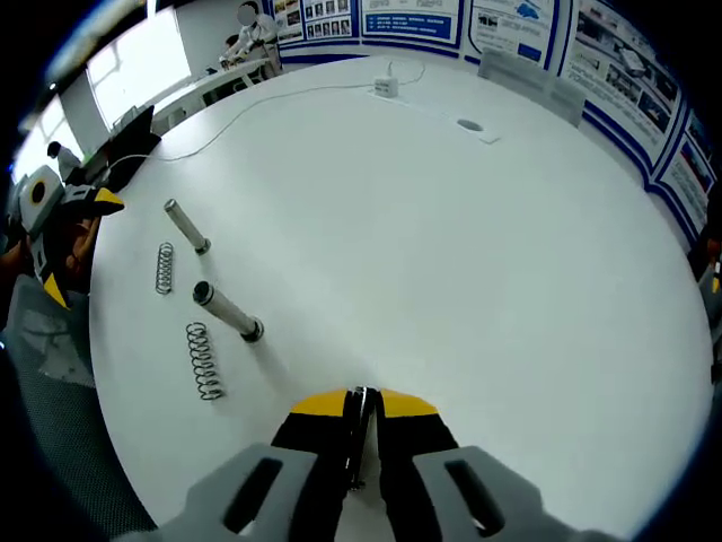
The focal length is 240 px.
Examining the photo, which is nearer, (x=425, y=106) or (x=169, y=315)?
(x=169, y=315)

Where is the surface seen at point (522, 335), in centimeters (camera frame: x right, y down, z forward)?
(10.7, 3.8, 13.3)

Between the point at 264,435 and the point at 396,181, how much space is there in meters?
0.22

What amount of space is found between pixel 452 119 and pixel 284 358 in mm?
383

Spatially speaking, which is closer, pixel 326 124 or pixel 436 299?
pixel 436 299

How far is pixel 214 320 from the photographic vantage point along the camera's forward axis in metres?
0.14

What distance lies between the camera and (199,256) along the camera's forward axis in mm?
171

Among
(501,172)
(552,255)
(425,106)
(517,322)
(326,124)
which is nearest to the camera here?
(517,322)

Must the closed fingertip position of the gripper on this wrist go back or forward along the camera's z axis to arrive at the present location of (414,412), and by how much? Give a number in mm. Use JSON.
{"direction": "back", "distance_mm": 46}

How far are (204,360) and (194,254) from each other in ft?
0.33

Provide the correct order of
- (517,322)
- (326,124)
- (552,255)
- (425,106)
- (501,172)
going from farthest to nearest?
(425,106) > (326,124) > (501,172) > (552,255) > (517,322)

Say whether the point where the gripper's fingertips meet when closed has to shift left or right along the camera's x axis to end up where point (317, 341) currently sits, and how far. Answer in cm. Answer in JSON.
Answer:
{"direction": "left", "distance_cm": 3.2}

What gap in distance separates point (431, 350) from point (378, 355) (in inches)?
1.24

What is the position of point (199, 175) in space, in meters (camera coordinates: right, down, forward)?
(-0.223, -0.139, 0.240)

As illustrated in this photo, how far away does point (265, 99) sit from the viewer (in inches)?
15.05

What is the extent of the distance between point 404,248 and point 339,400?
11.2cm

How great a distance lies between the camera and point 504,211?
0.616 feet

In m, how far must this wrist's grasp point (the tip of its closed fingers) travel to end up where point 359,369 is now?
0.01

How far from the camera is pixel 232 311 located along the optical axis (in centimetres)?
10.9

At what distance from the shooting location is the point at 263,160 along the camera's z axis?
0.775ft

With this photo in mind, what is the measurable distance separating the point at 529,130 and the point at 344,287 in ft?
1.52

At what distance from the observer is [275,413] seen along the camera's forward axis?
11.5cm

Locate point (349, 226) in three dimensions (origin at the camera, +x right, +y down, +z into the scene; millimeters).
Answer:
(-12, -41, 179)

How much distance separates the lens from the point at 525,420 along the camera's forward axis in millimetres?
105

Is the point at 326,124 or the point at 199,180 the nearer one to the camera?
the point at 199,180

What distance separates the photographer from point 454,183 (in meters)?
0.20

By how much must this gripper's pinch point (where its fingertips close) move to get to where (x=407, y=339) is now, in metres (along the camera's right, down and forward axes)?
(0.021, -0.026, 0.011)
